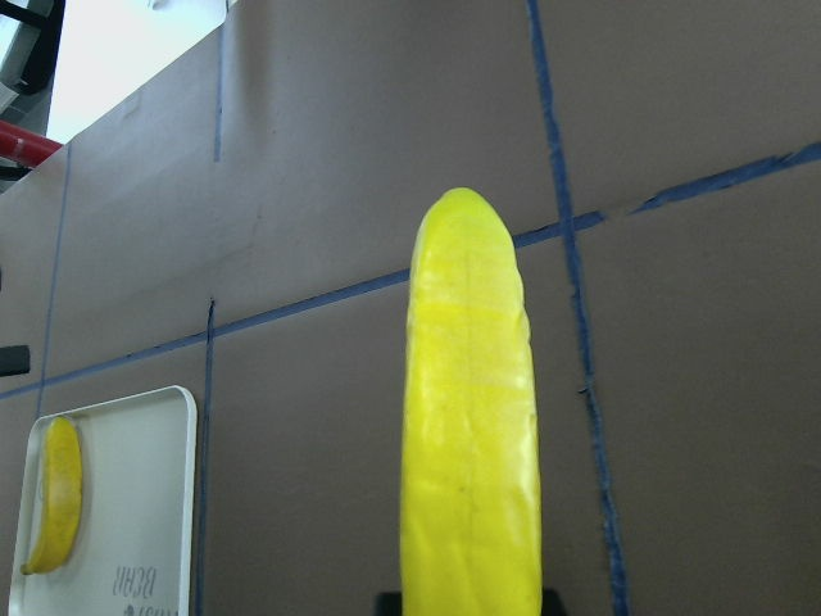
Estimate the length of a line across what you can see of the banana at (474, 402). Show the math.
Real size ≈ 2.8 cm
Opposite edges: (404, 402), (534, 402)
Size in pixels = 534 - 404 = 130 px
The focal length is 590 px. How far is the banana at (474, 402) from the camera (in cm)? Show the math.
Distance from the camera = focal length × real size / size in pixels = 590 × 2.8 / 130 = 12.7 cm
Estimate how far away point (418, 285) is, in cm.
14.1
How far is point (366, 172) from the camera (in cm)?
53.3
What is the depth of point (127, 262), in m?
0.768
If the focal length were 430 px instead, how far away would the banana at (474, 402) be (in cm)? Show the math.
Distance from the camera = focal length × real size / size in pixels = 430 × 2.8 / 130 = 9.3 cm
